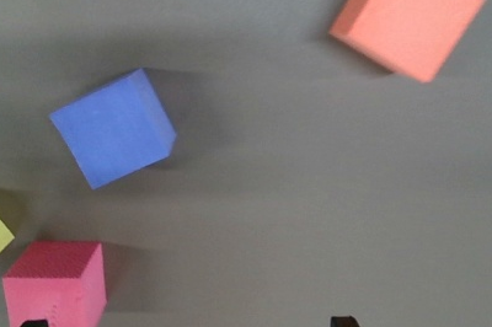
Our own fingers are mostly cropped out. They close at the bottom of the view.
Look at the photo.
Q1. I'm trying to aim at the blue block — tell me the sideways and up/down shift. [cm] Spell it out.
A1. Six centimetres left, six centimetres up.

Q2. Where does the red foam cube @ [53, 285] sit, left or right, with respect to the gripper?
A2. Left.

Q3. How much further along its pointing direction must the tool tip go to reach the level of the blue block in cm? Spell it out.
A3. Sixteen centimetres.

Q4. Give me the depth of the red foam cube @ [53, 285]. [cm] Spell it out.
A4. Thirty-six centimetres.

